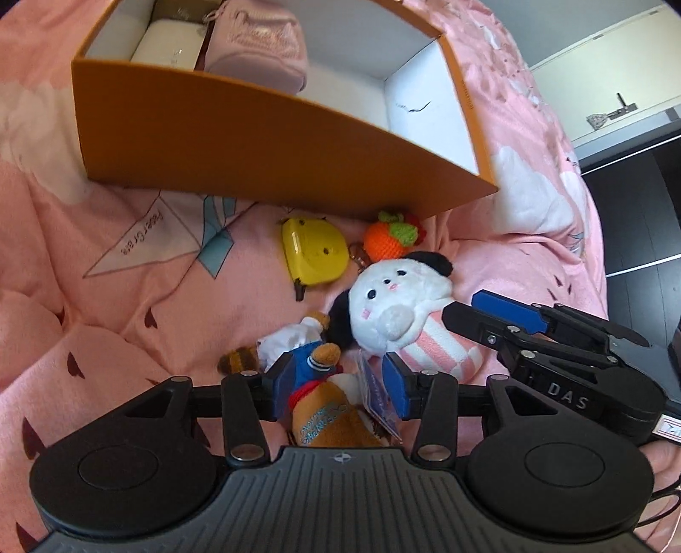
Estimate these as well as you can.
The camera sees the point at (485, 172) at a depth of 24 cm.
The camera sees the point at (279, 377) at a depth of 11 cm.
The camera sees the point at (128, 150) at a depth of 14 cm.
The camera sees the point at (221, 243) at a depth of 22 cm.
The camera sees the point at (290, 168) at a depth of 19 cm.
The camera sees the point at (202, 53) at a depth of 19 cm.
The camera is separated from the point at (468, 243) by 33 cm.
